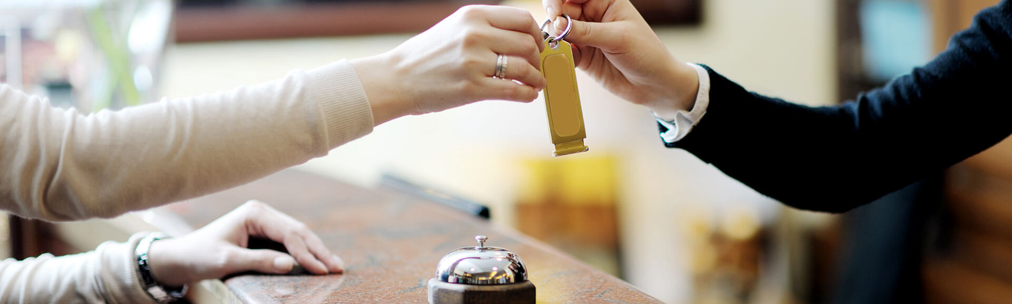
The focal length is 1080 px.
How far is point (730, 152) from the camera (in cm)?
91.0
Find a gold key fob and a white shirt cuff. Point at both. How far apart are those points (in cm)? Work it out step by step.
Gold key fob: pixel (562, 98), depth ≈ 78.2 cm
White shirt cuff: pixel (691, 114), depth ≈ 88.8 cm
Offset in the image plane ≈ 11.2 cm
Depth offset = 88.8 - 78.2 = 10.6 cm
Total distance = √(offset in the image plane² + depth offset²) = √(11.2² + 10.6²) = 15.4 cm
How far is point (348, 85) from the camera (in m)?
0.733
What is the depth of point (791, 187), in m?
0.946
